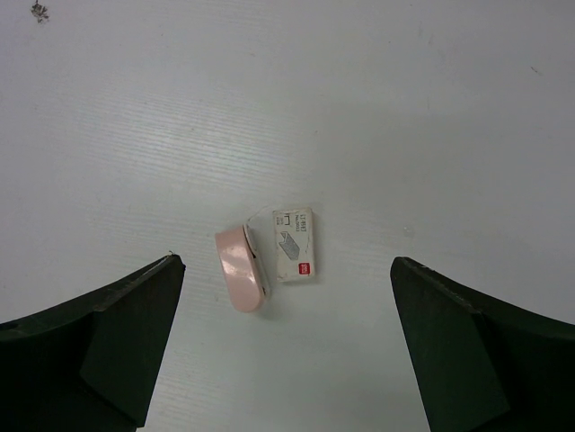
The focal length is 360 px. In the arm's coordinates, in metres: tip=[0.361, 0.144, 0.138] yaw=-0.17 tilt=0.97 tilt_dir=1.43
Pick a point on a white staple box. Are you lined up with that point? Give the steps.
White staple box: at (295, 245)
Spot straight below the gripper: (294, 259)
Gap right in the picture ≈ 0.001 m
Gap up in the picture ≈ 0.010 m
Picture right, in the arm's axes = (cos(yaw), sin(yaw)) = (cos(-0.17), sin(-0.17)) = (0.986, -0.169)
Picture up, in the arm's axes = (-sin(yaw), cos(yaw)) = (0.169, 0.986)
Move = gap right × picture right + gap up × picture up = 0.001 × (0.986, -0.169) + 0.010 × (0.169, 0.986) = (0.003, 0.010) m
Target = tip + move = (0.361, 0.144) + (0.003, 0.010) = (0.364, 0.154) m
Distance to move = √(0.003² + 0.010²) = 0.010 m
Lined up (within 0.02 m)? 0.010 < 0.02, so yes
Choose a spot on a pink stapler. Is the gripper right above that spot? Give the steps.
Pink stapler: at (241, 268)
Spot straight below the gripper: (294, 259)
Gap right in the picture ≈ -0.036 m
Gap up in the picture ≈ -0.006 m
Picture right, in the arm's axes = (cos(yaw), sin(yaw)) = (cos(-0.17), sin(-0.17)) = (0.986, -0.169)
Picture up, in the arm's axes = (-sin(yaw), cos(yaw)) = (0.169, 0.986)
Move = gap right × picture right + gap up × picture up = -0.036 × (0.986, -0.169) + (-0.006) × (0.169, 0.986) = (-0.037, 0.000) m
Target = tip + move = (0.361, 0.144) + (-0.037, 0.000) = (0.324, 0.144) m
Distance to move = √((-0.037)² + 0.000²) = 0.037 m
Lined up (within 0.02 m)? 0.037 ≥ 0.02, so no
